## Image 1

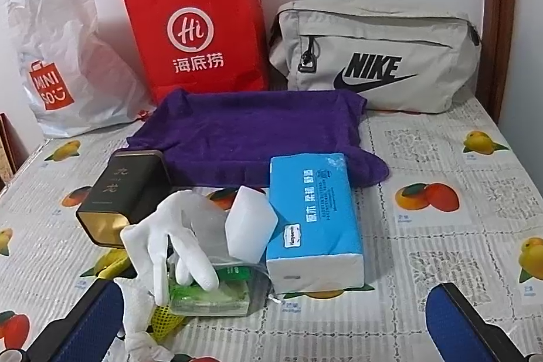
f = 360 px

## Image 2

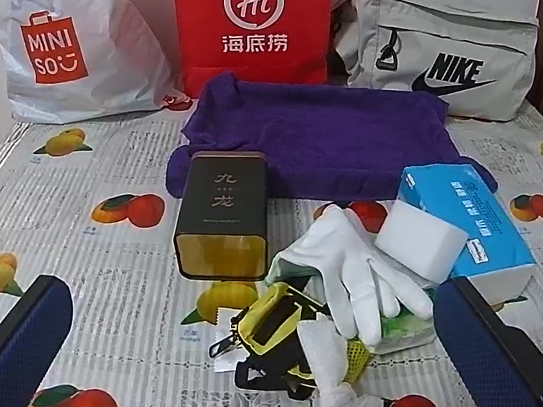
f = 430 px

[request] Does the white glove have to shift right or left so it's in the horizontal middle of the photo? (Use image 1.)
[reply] right
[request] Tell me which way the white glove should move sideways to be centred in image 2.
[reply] left
